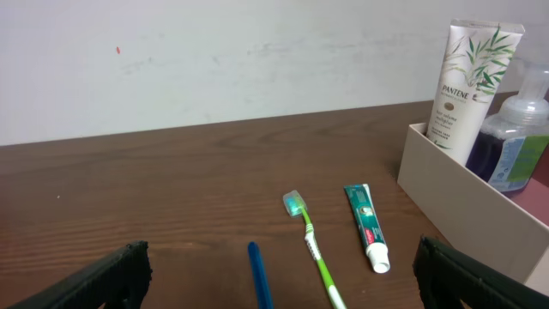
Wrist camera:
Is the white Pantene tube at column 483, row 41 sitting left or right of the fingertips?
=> right
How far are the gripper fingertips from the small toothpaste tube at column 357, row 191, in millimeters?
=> Roughly 292 mm.
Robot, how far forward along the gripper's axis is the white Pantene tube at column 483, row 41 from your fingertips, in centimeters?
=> 20.9 cm.
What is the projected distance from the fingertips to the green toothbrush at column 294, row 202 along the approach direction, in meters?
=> 0.228 m along the approach axis.
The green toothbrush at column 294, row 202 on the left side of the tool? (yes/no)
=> no
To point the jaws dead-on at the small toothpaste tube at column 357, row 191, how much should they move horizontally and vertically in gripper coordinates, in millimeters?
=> Shift 106 mm to the right and 133 mm down.
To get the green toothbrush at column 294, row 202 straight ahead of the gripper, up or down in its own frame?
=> In the gripper frame, pointing straight at the green toothbrush at column 294, row 202 requires the gripper to move down.
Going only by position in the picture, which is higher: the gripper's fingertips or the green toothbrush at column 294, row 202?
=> The green toothbrush at column 294, row 202 is higher in the picture.
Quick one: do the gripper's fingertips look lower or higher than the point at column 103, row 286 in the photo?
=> In the photo, the gripper's fingertips appear higher than the point at column 103, row 286.
